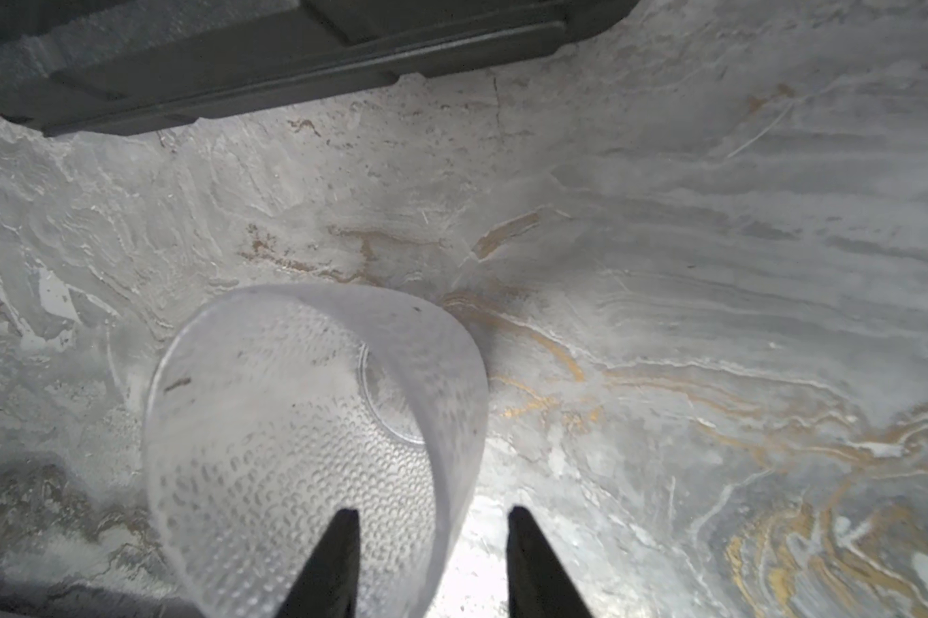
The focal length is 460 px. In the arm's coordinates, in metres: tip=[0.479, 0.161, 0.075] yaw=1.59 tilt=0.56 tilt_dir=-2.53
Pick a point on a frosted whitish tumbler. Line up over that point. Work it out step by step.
Frosted whitish tumbler: pixel (361, 391)
Going straight down, the gripper lands at: (499, 436)
Gap right in the image ≈ -0.049 m
Gap up in the image ≈ 0.012 m
Image right, in the arm's axes = (cos(yaw), sin(yaw)) = (cos(1.59), sin(1.59)) = (-0.019, 1.000)
Image up, in the arm's axes = (-sin(yaw), cos(yaw)) = (-1.000, -0.019)
Move = gap right × image right + gap up × image up = -0.049 × (-0.019, 1.000) + 0.012 × (-1.000, -0.019) = (-0.011, -0.049) m
Goal = tip + move = (0.479, 0.161) + (-0.011, -0.049) = (0.468, 0.112) m
Length of the move = √((-0.011)² + (-0.049)²) = 0.050 m
Lined up to begin with (within 0.02 m)? 0.050 ≥ 0.02, so no
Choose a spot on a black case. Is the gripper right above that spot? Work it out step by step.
Black case: pixel (125, 5)
Going straight down, the gripper lands at: (499, 436)
Gap right in the image ≈ -0.084 m
Gap up in the image ≈ 0.116 m
Image right, in the arm's axes = (cos(yaw), sin(yaw)) = (cos(1.59), sin(1.59)) = (-0.019, 1.000)
Image up, in the arm's axes = (-sin(yaw), cos(yaw)) = (-1.000, -0.019)
Move = gap right × image right + gap up × image up = -0.084 × (-0.019, 1.000) + 0.116 × (-1.000, -0.019) = (-0.114, -0.086) m
Goal = tip + move = (0.479, 0.161) + (-0.114, -0.086) = (0.365, 0.075) m
Length of the move = √((-0.114)² + (-0.086)²) = 0.143 m
Lined up (within 0.02 m)? 0.143 ≥ 0.02, so no
